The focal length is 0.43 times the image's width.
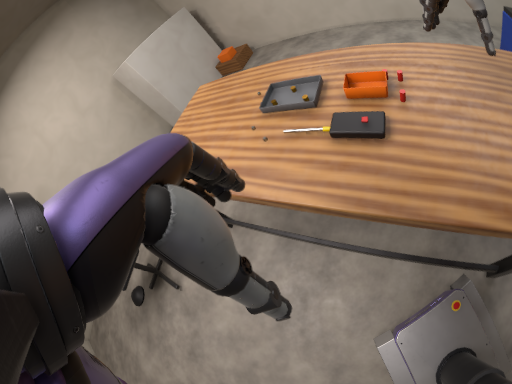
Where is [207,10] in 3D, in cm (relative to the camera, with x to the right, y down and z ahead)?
(-79.4, -297.0, 264.9)

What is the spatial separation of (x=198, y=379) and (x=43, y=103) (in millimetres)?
3466

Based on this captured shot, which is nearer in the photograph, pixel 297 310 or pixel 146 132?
pixel 297 310

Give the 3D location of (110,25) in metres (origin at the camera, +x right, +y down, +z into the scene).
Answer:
(-2.211, -2.530, 2.102)

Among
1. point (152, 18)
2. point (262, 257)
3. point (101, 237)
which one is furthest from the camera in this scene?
point (152, 18)

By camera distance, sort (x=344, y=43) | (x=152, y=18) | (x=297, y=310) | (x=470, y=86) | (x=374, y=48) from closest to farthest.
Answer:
(x=470, y=86) < (x=374, y=48) < (x=297, y=310) < (x=344, y=43) < (x=152, y=18)

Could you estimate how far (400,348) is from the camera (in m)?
0.603

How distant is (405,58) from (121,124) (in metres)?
3.317

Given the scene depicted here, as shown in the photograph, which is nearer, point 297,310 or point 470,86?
point 470,86

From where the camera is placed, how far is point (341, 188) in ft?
1.789

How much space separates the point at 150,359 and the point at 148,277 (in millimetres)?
892

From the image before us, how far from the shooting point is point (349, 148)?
1.911ft

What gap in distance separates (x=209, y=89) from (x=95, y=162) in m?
2.241

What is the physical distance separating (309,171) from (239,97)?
631mm

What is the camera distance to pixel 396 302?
0.903 metres

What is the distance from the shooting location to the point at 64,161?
6.757 feet

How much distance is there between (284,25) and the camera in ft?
8.613

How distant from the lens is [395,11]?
1.709 meters

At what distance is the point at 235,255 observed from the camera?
158 millimetres

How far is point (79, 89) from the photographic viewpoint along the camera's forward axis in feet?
6.709

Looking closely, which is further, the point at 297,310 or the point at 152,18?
the point at 152,18

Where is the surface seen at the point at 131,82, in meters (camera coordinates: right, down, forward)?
(-1.698, -1.494, 2.386)

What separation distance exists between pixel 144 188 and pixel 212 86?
138.0 cm
